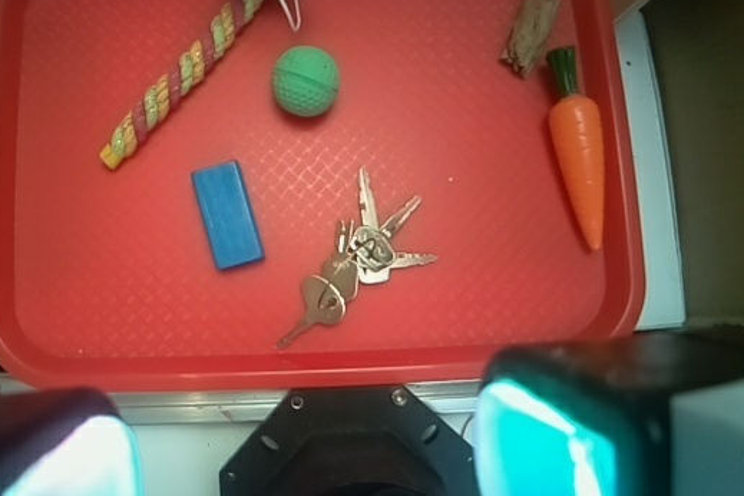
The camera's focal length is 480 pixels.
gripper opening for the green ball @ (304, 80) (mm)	42
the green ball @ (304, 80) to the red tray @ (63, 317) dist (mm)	217
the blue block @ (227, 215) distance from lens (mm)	303
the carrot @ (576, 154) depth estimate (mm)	299
